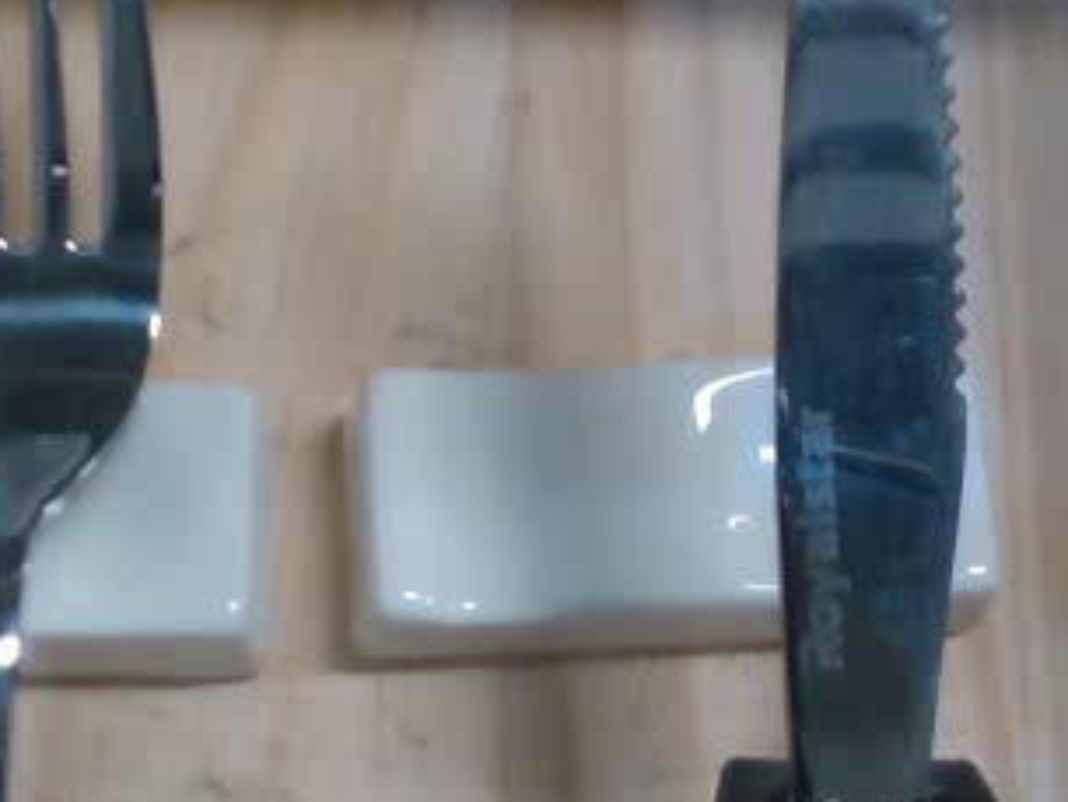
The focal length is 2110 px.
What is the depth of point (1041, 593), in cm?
26.1
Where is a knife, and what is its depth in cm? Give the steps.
Position in the image: (870, 415)
Opposite edges: (779, 421), (965, 425)
Apparent size = √((965 − 779)² + (425 − 421)²) = 186 px
Actual size ≈ 1.5 cm
Distance from the camera = focal length × actual size / apparent size = 2110 × 1.5 / 186 = 17.0 cm
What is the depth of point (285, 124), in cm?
27.4
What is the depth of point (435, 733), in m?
0.251
